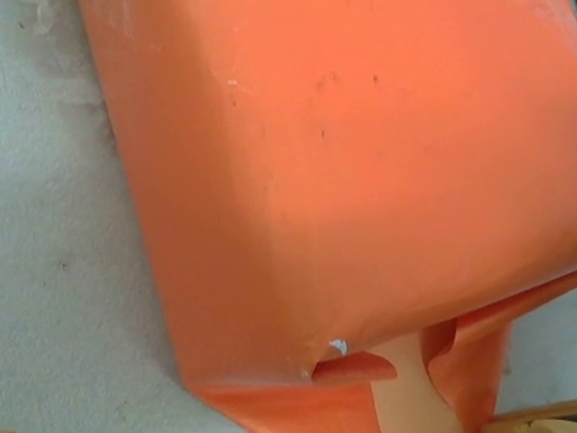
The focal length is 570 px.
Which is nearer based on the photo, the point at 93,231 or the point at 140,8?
the point at 140,8

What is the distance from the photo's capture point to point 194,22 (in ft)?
0.444

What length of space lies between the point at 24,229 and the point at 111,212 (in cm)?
2.7

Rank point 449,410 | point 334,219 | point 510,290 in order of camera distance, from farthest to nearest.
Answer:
point 449,410 → point 510,290 → point 334,219

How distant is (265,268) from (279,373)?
0.084ft

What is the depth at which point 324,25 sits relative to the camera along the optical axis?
14.7cm

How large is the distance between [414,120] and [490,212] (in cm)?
3.3

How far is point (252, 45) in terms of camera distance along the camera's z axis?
13.6cm

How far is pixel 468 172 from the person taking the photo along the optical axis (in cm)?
15.7

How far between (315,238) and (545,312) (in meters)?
0.177

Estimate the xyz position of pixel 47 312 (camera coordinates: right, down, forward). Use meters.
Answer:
(-0.070, 0.028, 0.161)

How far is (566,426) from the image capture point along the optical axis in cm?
8.6

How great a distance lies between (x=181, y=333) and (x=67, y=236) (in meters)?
0.046

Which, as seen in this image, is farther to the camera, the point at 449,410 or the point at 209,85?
the point at 449,410

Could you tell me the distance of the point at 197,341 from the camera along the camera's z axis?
15.7 cm

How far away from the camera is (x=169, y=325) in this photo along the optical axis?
170 millimetres

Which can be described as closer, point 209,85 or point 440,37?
point 209,85

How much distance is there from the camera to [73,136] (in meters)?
0.182

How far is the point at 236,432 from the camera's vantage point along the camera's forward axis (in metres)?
0.177

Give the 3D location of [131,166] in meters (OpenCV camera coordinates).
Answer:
(-0.047, -0.015, 0.170)

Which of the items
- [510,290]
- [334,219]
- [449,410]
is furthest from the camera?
[449,410]

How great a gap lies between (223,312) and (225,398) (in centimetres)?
4.5

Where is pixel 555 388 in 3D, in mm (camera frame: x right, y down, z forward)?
(117, 75, 249)
